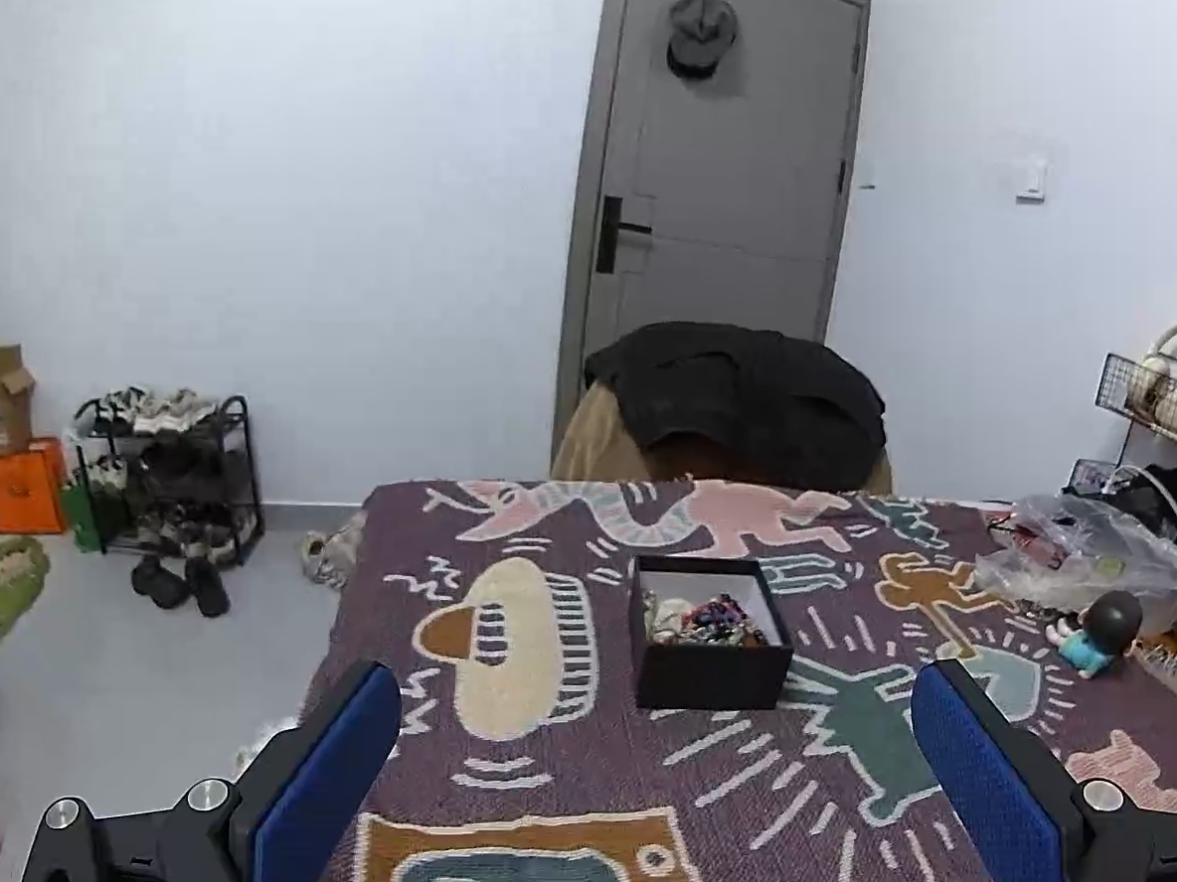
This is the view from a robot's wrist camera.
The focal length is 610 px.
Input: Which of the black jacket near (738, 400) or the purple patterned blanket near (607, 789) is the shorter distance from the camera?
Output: The purple patterned blanket.
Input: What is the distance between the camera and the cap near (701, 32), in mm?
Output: 1399 millimeters.
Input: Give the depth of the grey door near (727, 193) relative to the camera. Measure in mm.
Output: 1759 millimeters.
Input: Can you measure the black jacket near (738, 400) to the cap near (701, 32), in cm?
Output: 125.9 centimeters.
